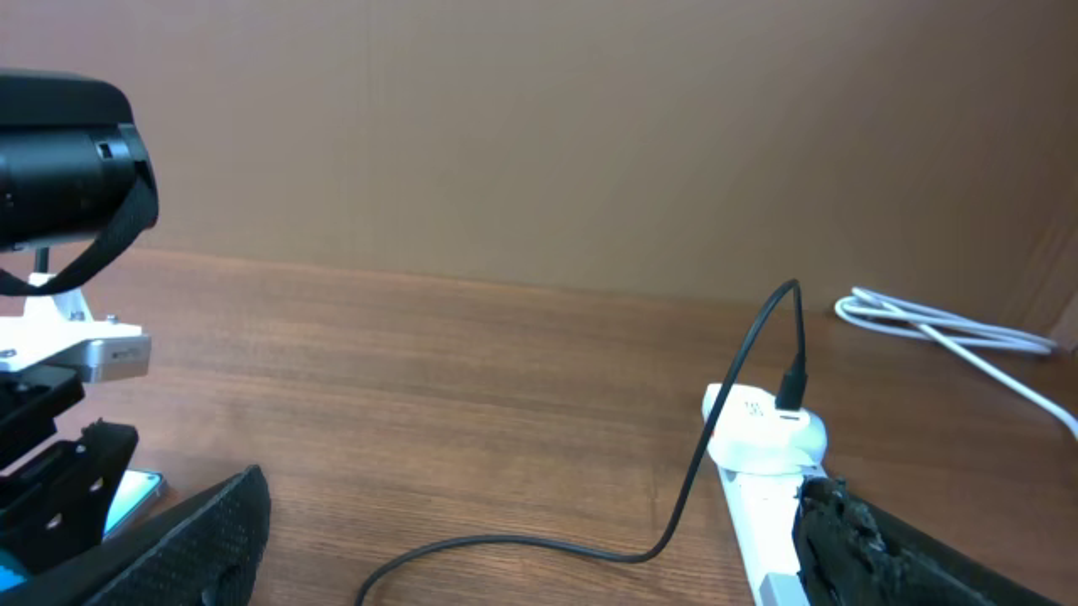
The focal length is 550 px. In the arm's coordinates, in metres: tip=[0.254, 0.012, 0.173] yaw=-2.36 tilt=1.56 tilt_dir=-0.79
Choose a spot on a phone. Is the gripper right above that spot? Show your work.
Phone: at (140, 490)
Going straight down, the gripper lands: below the image
Gap right in the image ≈ -0.217 m
Gap up in the image ≈ 0.165 m
Image right, in the arm's axes = (cos(yaw), sin(yaw)) = (cos(-2.36), sin(-2.36)) = (-0.710, -0.704)
Image up, in the arm's axes = (-sin(yaw), cos(yaw)) = (0.704, -0.710)
Move = gap right × image right + gap up × image up = -0.217 × (-0.710, -0.704) + 0.165 × (0.704, -0.710) = (0.270, 0.036) m
New position = tip + move = (0.254, 0.012) + (0.270, 0.036) = (0.524, 0.048) m
Distance to move = √(0.270² + 0.036²) = 0.272 m
Lined up (within 0.02 m)? 0.272 ≥ 0.02, so no
